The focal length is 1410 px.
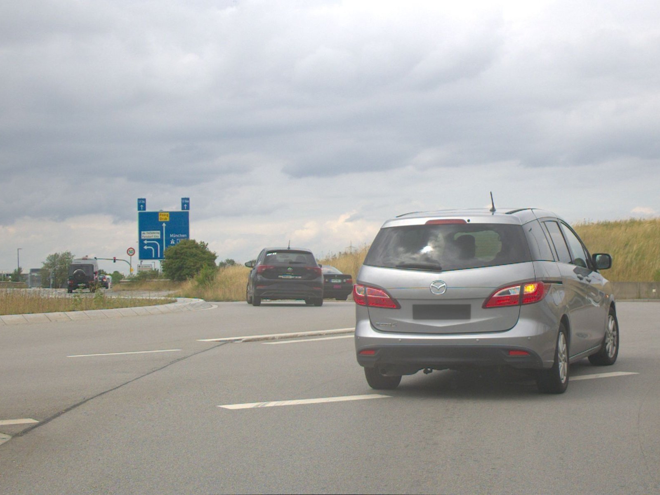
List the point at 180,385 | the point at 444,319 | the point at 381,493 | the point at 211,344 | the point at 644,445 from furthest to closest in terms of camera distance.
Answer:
the point at 211,344
the point at 180,385
the point at 444,319
the point at 644,445
the point at 381,493

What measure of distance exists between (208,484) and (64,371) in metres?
7.11

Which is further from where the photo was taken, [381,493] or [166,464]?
[166,464]

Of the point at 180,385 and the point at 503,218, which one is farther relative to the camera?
the point at 180,385

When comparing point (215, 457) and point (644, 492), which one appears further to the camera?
point (215, 457)

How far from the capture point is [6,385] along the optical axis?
13.3 metres

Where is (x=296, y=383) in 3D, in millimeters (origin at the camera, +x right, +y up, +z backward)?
(-313, -1259, -13155)

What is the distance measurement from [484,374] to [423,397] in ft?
1.95

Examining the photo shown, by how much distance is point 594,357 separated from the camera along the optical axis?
13357 millimetres

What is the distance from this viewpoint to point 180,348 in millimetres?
17971

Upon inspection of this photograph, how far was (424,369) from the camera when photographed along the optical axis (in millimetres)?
11765

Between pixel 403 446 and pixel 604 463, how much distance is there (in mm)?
1390

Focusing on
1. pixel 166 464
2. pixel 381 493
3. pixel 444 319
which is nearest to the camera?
pixel 381 493

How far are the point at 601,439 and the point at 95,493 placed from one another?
367 cm

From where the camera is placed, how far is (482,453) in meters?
9.19

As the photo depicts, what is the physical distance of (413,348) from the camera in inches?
447

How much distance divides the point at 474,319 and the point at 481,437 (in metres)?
1.73

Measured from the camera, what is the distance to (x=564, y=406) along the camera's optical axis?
1133 cm

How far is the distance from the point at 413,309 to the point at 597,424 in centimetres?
177

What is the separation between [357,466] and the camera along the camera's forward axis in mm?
8759

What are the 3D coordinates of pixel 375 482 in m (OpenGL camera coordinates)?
(0.26, -1.36, -8.22)

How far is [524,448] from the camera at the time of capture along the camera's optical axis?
9299mm

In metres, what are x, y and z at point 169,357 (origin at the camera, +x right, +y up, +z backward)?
(-1.88, -1.28, -16.54)
